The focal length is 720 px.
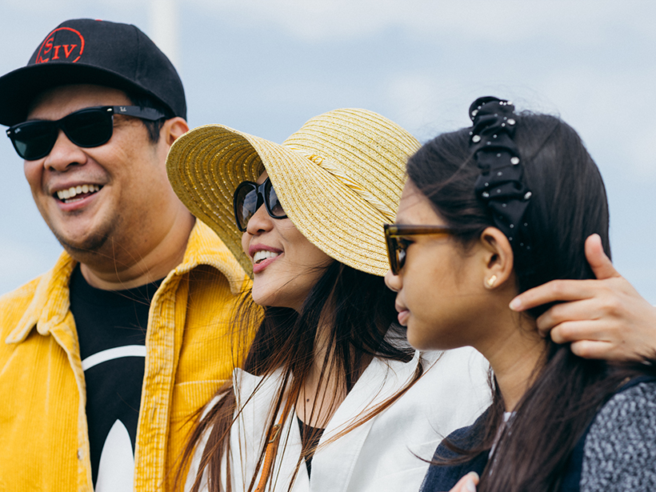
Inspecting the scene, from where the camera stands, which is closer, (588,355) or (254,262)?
(588,355)

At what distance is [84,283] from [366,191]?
59.4 inches

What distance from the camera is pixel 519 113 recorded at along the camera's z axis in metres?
1.66

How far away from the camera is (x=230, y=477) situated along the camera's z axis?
2.39m

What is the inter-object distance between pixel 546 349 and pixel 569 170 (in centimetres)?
38

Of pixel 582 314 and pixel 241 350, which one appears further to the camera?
pixel 241 350

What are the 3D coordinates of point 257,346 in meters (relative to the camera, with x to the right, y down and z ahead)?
(-0.26, 0.37, 2.68)

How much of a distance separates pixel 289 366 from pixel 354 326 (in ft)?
0.95

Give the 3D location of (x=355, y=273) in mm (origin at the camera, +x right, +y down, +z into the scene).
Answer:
(92, 91, 2426)

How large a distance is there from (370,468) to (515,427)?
778 mm

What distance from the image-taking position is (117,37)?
3075mm

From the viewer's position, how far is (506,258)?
1482 millimetres

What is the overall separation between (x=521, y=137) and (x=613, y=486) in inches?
28.0

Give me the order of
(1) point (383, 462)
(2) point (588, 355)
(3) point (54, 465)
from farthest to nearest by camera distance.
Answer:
(3) point (54, 465), (1) point (383, 462), (2) point (588, 355)

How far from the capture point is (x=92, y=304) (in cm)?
311

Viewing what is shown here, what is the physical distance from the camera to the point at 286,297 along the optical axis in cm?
235

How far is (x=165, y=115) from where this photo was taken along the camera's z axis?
3192 mm

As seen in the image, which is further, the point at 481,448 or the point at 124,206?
the point at 124,206

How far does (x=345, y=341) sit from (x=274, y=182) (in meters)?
0.58

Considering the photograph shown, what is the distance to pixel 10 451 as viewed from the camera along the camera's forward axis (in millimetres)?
2751

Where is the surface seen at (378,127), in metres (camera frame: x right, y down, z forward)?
(0.17, -0.41, 2.51)

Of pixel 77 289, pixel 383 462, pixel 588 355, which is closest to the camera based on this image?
pixel 588 355

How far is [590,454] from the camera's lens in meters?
1.33
